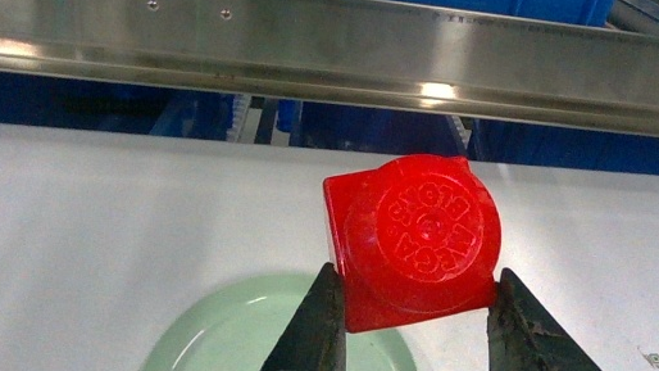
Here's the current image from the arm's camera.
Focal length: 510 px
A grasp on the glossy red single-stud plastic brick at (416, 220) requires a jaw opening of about 3.2 cm.
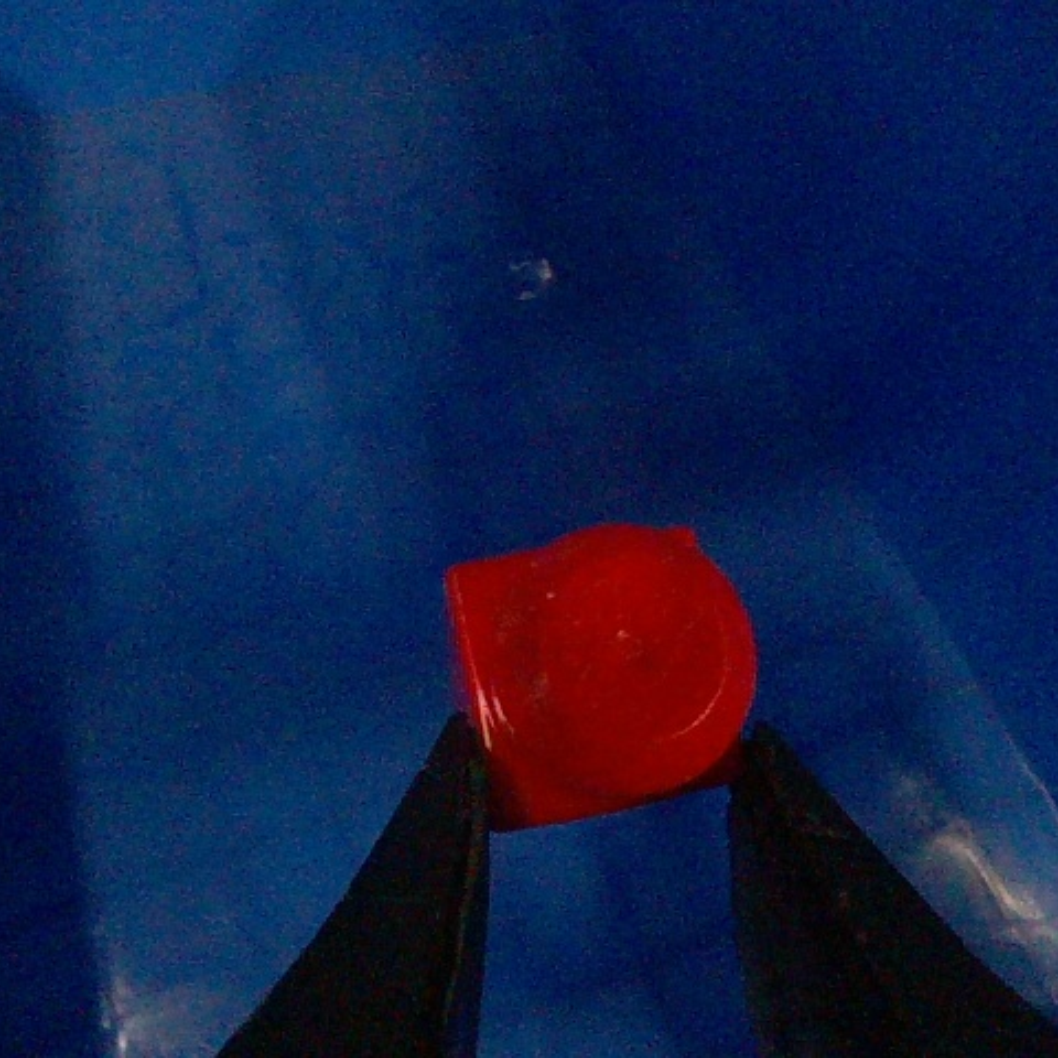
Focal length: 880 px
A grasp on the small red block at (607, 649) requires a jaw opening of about 3.2 cm.
